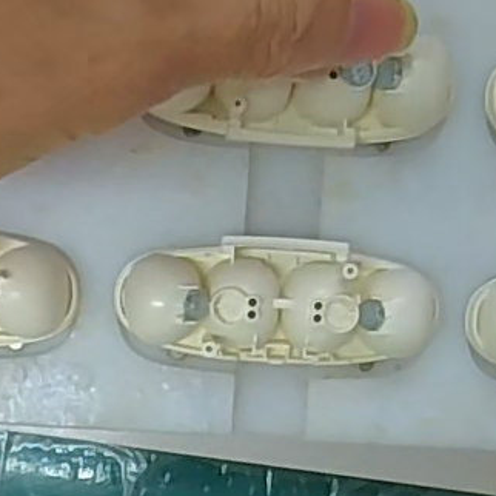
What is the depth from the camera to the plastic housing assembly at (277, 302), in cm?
17.6
